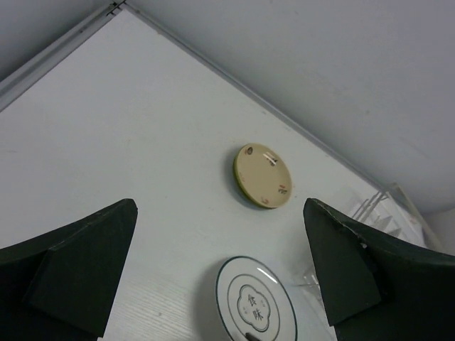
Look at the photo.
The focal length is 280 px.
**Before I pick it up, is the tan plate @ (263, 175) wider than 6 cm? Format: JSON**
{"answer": true}

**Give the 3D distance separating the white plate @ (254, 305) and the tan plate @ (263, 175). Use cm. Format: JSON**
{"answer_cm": 25.8}

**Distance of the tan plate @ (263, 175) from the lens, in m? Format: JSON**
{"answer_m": 0.603}

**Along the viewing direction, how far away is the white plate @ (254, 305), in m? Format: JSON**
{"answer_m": 0.487}

